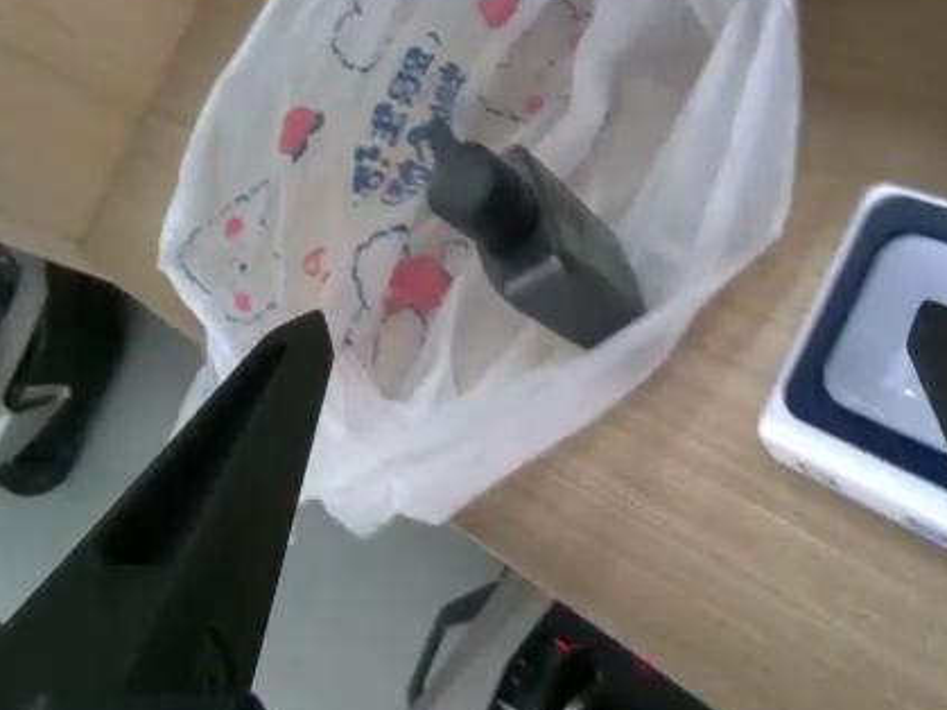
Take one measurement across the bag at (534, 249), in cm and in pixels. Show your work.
Physical span ≈ 26.8 cm
Edges: (161, 249), (760, 249)
Span in the image = 760 - 161 = 599 px
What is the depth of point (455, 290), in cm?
41.9
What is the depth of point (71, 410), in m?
1.661
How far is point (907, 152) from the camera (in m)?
0.341
